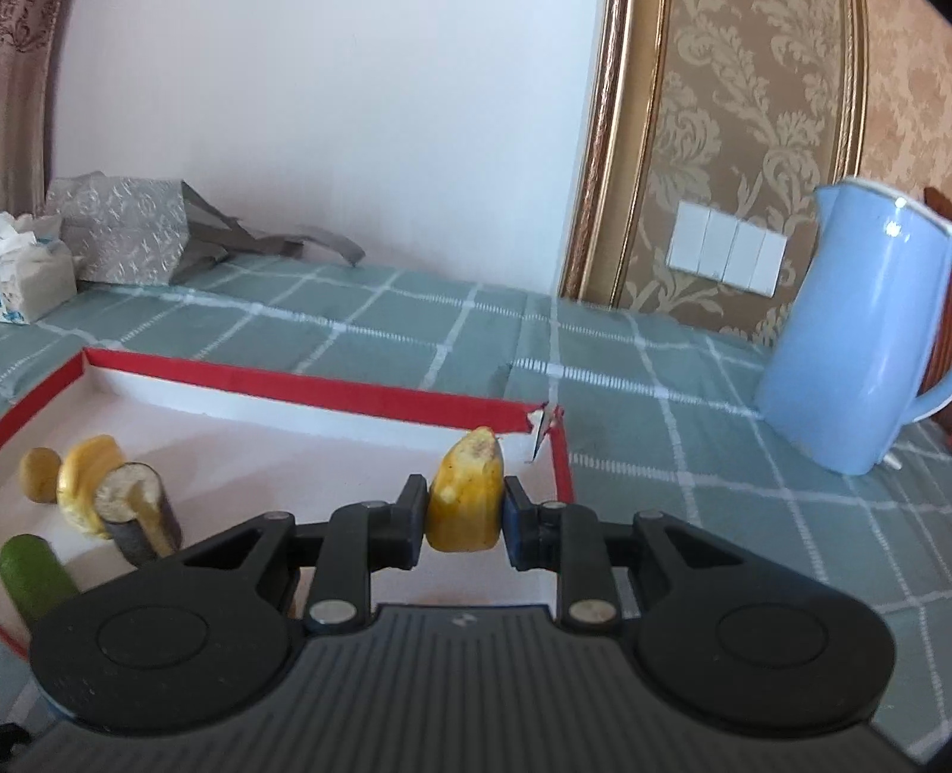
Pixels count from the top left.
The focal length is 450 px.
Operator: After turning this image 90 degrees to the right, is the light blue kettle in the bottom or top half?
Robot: Bottom
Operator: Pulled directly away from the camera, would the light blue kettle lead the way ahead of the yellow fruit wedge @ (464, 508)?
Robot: Yes
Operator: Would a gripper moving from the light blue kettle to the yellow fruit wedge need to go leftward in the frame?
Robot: Yes
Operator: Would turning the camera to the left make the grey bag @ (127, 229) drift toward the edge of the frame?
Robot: No
